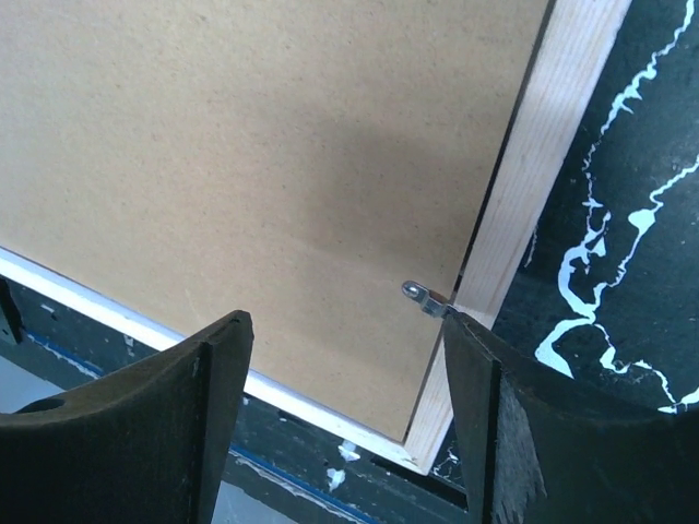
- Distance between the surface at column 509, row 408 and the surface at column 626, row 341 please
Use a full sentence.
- The 3D distance between the surface at column 509, row 408 and the surface at column 626, row 341 comes to 0.107 m.
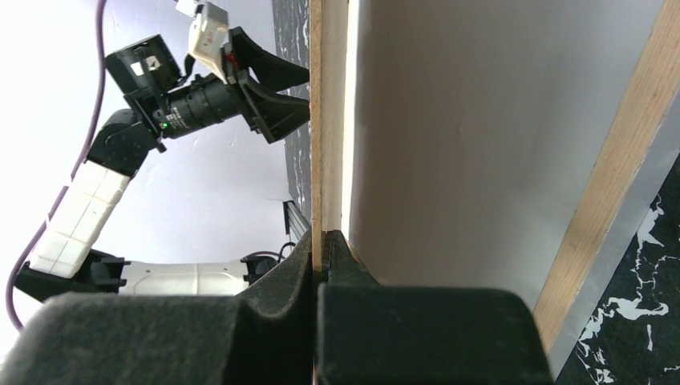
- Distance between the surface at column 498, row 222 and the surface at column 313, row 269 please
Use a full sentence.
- The 3D distance between the surface at column 498, row 222 and the surface at column 313, row 269 comes to 0.151 m.
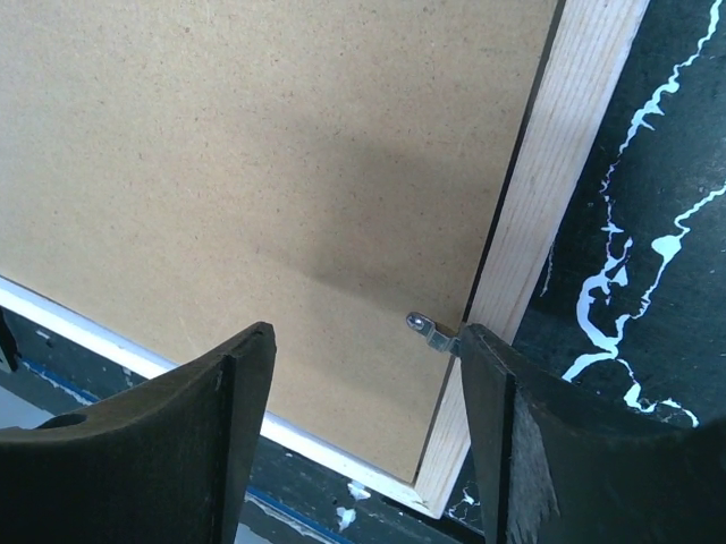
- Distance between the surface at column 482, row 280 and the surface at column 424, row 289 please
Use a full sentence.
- The 3D distance between the surface at column 482, row 280 and the surface at column 424, row 289 comes to 0.021 m.
